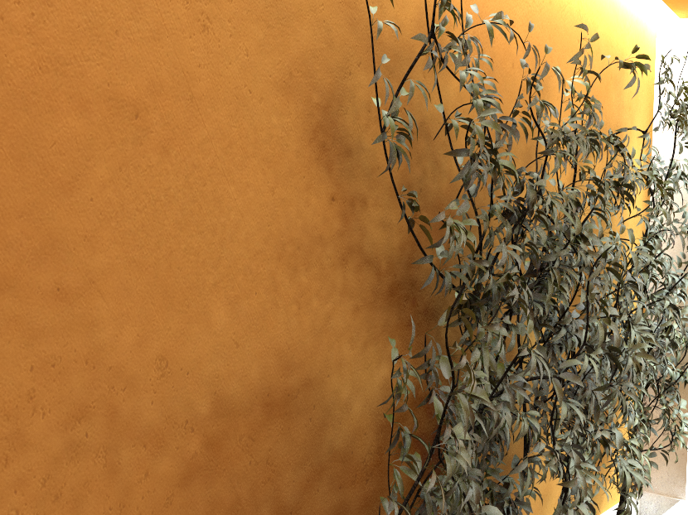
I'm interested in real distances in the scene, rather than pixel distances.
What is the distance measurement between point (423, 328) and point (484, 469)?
488 millimetres

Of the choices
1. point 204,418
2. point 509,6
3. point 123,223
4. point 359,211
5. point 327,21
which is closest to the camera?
point 123,223

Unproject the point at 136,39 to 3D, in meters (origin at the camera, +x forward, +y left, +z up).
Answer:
(1.51, 0.42, 0.44)

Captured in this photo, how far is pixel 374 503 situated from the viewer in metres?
2.17

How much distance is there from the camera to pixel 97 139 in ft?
4.77

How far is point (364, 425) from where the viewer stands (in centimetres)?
212

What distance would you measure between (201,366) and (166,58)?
67 cm

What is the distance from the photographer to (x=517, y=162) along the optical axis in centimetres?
280

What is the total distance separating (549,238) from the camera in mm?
2440

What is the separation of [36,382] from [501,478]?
1532 millimetres

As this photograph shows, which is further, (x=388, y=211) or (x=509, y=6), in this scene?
(x=509, y=6)

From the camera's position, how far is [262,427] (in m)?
1.81

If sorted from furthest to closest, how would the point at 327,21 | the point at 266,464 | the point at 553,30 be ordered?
the point at 553,30, the point at 327,21, the point at 266,464

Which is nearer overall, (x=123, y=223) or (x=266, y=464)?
(x=123, y=223)

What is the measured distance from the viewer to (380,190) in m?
2.15

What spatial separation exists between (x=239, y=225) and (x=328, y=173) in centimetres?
35

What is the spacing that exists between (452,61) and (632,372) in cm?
116

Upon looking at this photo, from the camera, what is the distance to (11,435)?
134 cm

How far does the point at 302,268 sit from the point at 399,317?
0.46 metres

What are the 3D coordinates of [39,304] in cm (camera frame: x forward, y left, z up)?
(137, 56, -9)

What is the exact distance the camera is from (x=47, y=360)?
4.56ft

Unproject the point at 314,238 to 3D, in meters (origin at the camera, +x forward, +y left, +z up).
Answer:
(1.94, 0.08, 0.05)

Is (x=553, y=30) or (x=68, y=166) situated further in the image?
(x=553, y=30)
